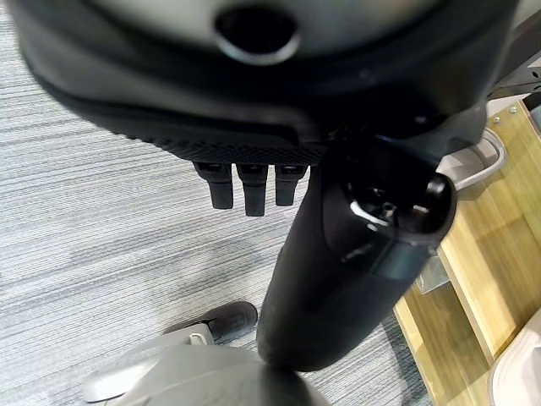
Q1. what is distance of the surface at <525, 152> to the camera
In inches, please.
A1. 17.9

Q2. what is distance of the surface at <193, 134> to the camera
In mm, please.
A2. 62

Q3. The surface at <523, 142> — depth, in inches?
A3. 17.9

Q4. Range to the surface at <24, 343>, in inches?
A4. 17.6

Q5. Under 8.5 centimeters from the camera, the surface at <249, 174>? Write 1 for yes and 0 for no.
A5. 0

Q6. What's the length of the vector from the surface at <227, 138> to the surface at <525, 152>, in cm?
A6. 59.9

